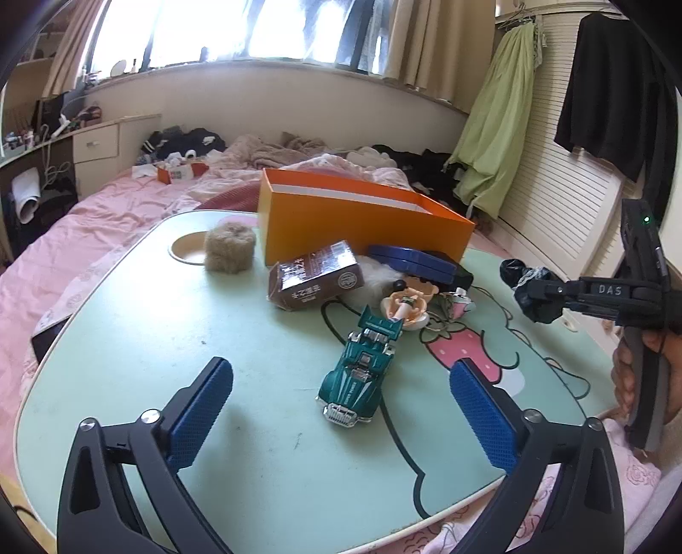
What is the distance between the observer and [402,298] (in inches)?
7.47

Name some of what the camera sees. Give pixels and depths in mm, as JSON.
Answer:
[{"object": "open orange box", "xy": [362, 226], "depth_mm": 234}, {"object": "green toy car", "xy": [360, 375], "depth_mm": 117}, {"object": "brown carton", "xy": [316, 281], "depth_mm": 171}, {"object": "blue tin", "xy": [409, 264], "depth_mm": 201}, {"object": "small doll", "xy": [407, 305], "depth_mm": 177}, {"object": "furry brown puff", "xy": [228, 249], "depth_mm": 193}]

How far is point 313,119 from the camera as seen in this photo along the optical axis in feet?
3.96

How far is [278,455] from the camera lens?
0.09 metres

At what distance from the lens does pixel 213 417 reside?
8.4 cm

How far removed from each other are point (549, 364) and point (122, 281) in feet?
1.26

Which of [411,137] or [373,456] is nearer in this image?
[373,456]

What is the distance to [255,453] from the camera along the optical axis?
9.1 centimetres

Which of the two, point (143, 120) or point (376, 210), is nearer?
point (376, 210)

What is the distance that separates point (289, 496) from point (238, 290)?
0.15 meters

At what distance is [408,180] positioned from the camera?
1.26 m

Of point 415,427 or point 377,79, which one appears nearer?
point 415,427

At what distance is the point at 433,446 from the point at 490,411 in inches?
2.19

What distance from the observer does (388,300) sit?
188mm

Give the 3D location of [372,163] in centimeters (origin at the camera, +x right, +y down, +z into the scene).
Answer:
(15.1, -55.9, 110.6)

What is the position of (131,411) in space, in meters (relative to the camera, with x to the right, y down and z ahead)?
(-0.100, 0.060, 0.085)

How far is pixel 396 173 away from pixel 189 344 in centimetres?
87.4

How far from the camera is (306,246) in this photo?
229 mm
